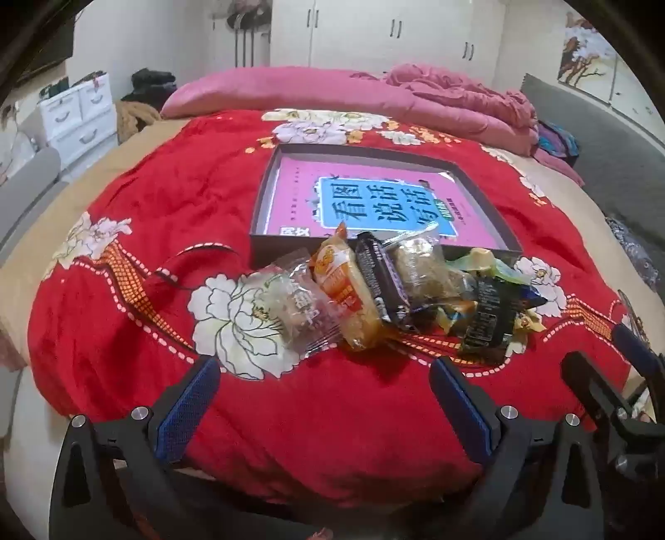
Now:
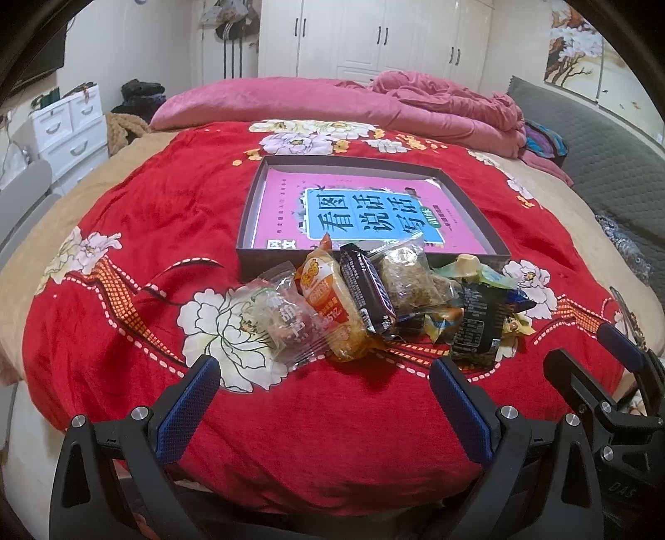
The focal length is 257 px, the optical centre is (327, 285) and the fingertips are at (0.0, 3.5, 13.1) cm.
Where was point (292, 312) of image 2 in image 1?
[307, 299]
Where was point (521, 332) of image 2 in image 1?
[531, 328]
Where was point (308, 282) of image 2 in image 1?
[323, 269]
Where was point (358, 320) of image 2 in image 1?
[372, 309]
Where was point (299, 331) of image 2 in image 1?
[313, 318]
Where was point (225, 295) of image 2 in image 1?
[237, 281]
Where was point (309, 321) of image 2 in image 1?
[323, 309]
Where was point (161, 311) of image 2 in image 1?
[172, 296]
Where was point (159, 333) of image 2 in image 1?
[169, 318]
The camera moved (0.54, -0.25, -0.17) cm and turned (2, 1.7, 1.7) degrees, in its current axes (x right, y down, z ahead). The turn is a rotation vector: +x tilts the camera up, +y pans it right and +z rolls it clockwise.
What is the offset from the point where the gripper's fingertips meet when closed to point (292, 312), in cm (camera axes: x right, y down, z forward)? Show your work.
Match in image 1: (307, 299)
Lens distortion: small
Without the rotation = (307, 299) rotated by (-2, -1.7, -1.7) degrees = (300, 309)
Disparity in x = 300 - 292 = 8 px, too small to triangulate
Depth by eye ≈ 17.2 cm
Right of the camera = (x - centre x) * depth / focal length = (292 - 327) * 17.2 / 257 = -2.3 cm
Down from the camera = (y - centre y) * depth / focal length = (312 - 285) * 17.2 / 257 = 1.8 cm
Offset = (right, down, depth) - fingertips = (-2.3, 1.8, 17.2) - (0.0, 3.5, 13.1) = (-2.3, -1.7, 4.1) cm
If I closed now, would that point be between the fingertips? no
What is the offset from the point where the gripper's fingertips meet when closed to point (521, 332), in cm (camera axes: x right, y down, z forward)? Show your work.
Match in image 1: (531, 328)
Lens distortion: too large to triangulate
Depth by eye ≈ 18.5 cm
Right of the camera ≈ 17.9 cm
Down from the camera ≈ 4.4 cm
Offset = (right, down, depth) - fingertips = (17.9, 4.4, 18.5) - (0.0, 3.5, 13.1) = (17.9, 0.9, 5.4) cm
If I closed now, would that point be between the fingertips? no
